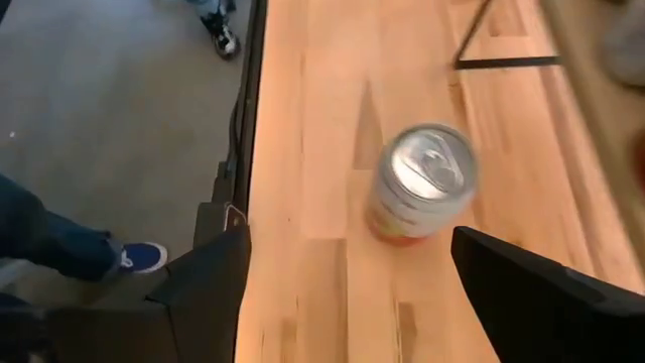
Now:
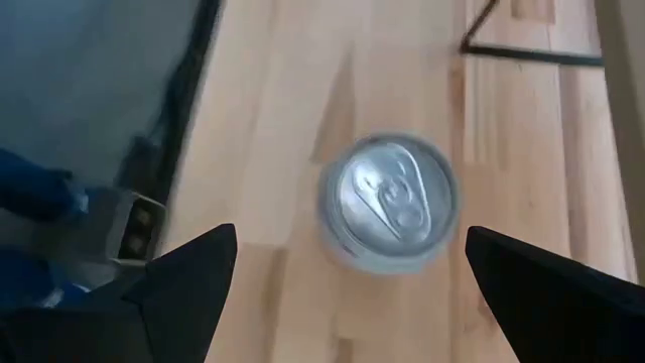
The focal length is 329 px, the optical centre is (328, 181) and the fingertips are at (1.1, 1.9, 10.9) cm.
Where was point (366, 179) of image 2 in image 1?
[411, 156]
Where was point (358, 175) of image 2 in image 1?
[405, 156]
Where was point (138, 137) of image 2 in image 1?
[221, 162]
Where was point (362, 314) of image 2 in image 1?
[414, 281]
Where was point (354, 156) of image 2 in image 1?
[398, 144]
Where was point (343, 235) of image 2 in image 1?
[403, 195]
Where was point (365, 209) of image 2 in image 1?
[415, 175]
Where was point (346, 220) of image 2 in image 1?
[404, 185]
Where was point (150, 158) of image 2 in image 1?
[230, 181]
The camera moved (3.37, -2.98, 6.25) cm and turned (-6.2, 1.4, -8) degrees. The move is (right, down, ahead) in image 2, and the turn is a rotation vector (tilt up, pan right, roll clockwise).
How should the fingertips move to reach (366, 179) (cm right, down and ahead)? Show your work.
In image 1: (411, 156)
Lens distortion: small
Without the rotation = (411, 156) rotated by (6.2, -1.4, 8) degrees = (409, 132)
Parallax in y = 132 - 179 = -47 px
Pixels from centre = 132 - 181 = -49 px
Depth = (focal length * move down - pixels from centre * move ahead) / parallax = (329 * (-2.98) - (-49) * 6.25) / (-47) = (-980.42 - (-306.25)) / (-47) = -674.17 / (-47) = 14.3 cm
Right of the camera = (x - centre x) * depth / focal length = (366 - 328) * 14.3 / 329 = 1.7 cm
Down from the camera = (y - centre y) * depth / focal length = (179 - 181) * 14.3 / 329 = -0.1 cm
From the fingertips = (right, down, depth) - fingertips = (1.7, -0.1, 14.3) - (1.1, 1.9, 10.9) = (0.6, -2.0, 3.4) cm
Would the fingertips close on that exact spot? no
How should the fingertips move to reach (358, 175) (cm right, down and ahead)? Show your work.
In image 1: (405, 156)
Lens distortion: small
Without the rotation = (405, 156) rotated by (6.2, -1.4, 8) degrees = (403, 131)
Parallax in x = 403 - 358 = 45 px
Pixels from centre = 403 - 328 = 75 px
Depth = (focal length * move right - pixels from centre * move ahead) / parallax = (329 * 3.37 - 75 * 6.25) / 45 = (1108.73 - 468.75) / 45 = 639.98 / 45 = 14.2 cm
Right of the camera = (x - centre x) * depth / focal length = (358 - 328) * 14.2 / 329 = 1.3 cm
Down from the camera = (y - centre y) * depth / focal length = (175 - 181) * 14.2 / 329 = -0.3 cm
From the fingertips = (right, down, depth) - fingertips = (1.3, -0.3, 14.2) - (1.1, 1.9, 10.9) = (0.2, -2.2, 3.3) cm
Would the fingertips close on that exact spot? no
